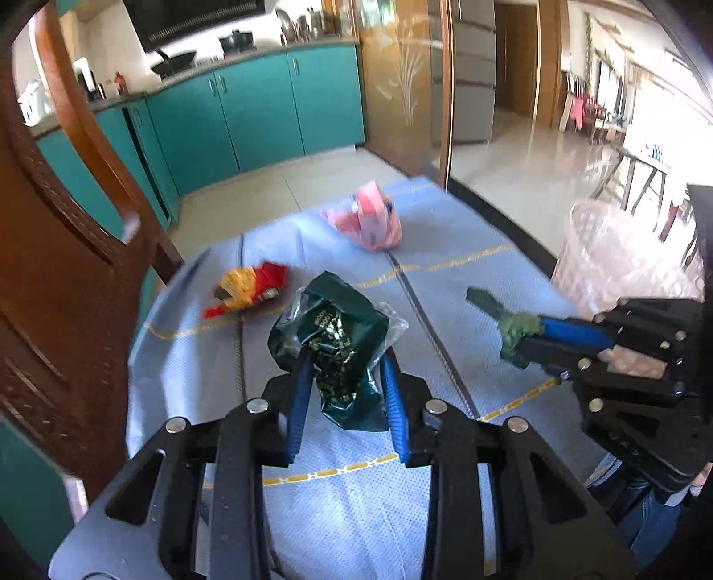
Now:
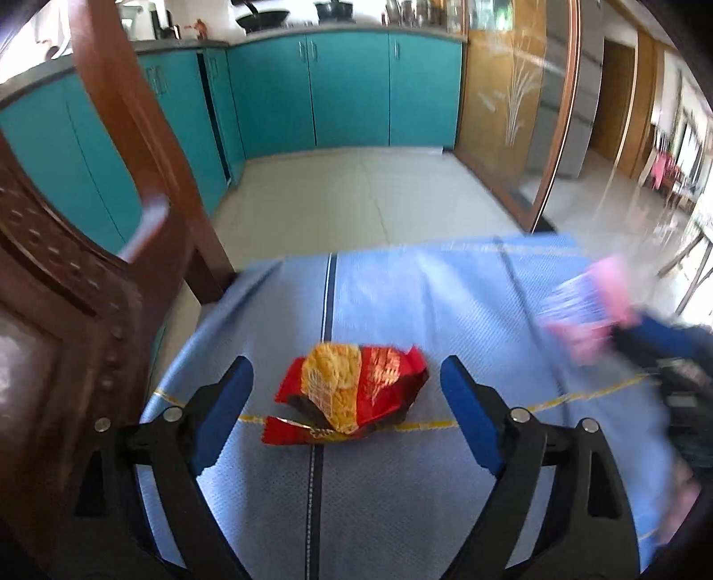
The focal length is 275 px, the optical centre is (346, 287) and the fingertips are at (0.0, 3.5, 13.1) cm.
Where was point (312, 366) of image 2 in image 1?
[227, 280]
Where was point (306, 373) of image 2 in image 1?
[223, 282]
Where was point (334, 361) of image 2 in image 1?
[239, 276]
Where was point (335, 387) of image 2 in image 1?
[240, 288]
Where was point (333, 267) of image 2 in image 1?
[242, 240]
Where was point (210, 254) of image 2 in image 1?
[167, 249]
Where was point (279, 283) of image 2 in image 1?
[210, 257]
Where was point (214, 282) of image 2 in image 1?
[171, 265]
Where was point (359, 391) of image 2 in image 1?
[254, 288]
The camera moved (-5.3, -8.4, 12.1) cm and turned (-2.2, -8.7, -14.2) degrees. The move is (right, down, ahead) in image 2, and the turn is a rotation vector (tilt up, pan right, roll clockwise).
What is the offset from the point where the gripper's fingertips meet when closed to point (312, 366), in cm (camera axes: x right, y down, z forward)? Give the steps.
In image 1: (227, 280)
Lens distortion: small
Without the rotation = (227, 280) rotated by (2.2, 8.7, 14.2) degrees = (279, 247)
Shift in y = 247 - 366 = -119 px
Pixels from centre = 247 - 287 = -40 px
Depth = (focal length * move down - pixels from centre * move ahead) / shift = (275 * (-8.4) - (-40) * 12.1) / (-119) = (-2310 - (-484)) / (-119) = -1826 / (-119) = 15.3 cm
Right of the camera ~ -1.9 cm
Down from the camera ~ 4.6 cm
From the fingertips = (right, down, depth) - fingertips = (-1.9, 4.6, 15.3) - (0.0, 3.5, 13.1) = (-1.9, 1.1, 2.2) cm
Is that point where the fingertips would close? no
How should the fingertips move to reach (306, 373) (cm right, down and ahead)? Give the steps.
In image 1: (223, 282)
Lens distortion: small
Without the rotation = (223, 282) rotated by (2.2, 8.7, 14.2) degrees = (275, 248)
Shift in y = 248 - 373 = -125 px
Pixels from centre = 248 - 287 = -39 px
Depth = (focal length * move down - pixels from centre * move ahead) / shift = (275 * (-8.4) - (-39) * 12.1) / (-125) = (-2310 - (-471.9)) / (-125) = -1838.1 / (-125) = 14.7 cm
Right of the camera ~ -2.2 cm
Down from the camera ~ 4.8 cm
From the fingertips = (right, down, depth) - fingertips = (-2.2, 4.8, 14.7) - (0.0, 3.5, 13.1) = (-2.2, 1.3, 1.6) cm
Is that point where the fingertips would close? maybe
